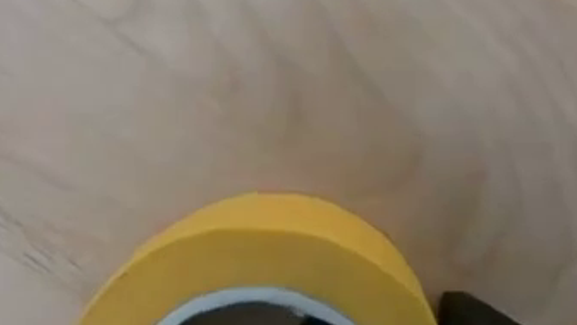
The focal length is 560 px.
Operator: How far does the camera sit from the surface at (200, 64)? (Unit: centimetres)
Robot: roughly 8.7 cm
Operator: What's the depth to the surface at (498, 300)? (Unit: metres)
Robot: roughly 0.091 m
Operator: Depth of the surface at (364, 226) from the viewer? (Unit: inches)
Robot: roughly 3.4 in
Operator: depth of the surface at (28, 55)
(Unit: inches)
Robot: roughly 3.5 in
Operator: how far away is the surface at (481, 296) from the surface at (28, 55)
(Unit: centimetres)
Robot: roughly 8.1 cm
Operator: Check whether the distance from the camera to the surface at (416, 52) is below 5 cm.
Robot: no
